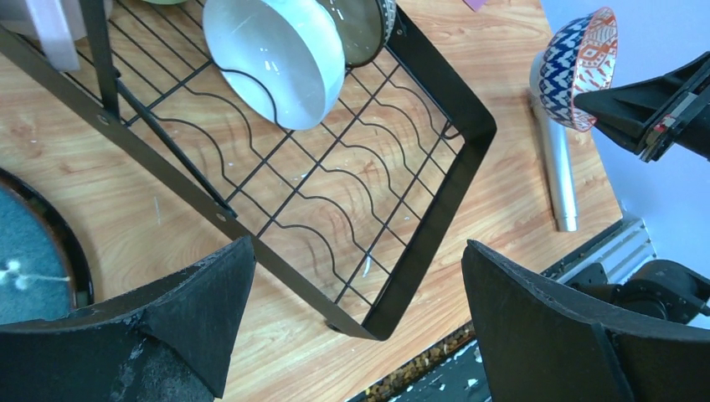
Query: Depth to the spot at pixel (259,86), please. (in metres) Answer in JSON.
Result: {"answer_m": 0.324}
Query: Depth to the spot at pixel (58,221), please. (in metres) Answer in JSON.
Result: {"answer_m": 0.221}
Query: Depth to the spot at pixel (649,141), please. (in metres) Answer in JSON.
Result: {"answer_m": 0.362}
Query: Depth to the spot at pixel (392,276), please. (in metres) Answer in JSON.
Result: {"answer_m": 0.353}
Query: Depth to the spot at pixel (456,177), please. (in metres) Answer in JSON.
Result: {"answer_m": 0.409}
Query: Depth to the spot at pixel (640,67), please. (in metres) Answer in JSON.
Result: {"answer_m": 0.629}
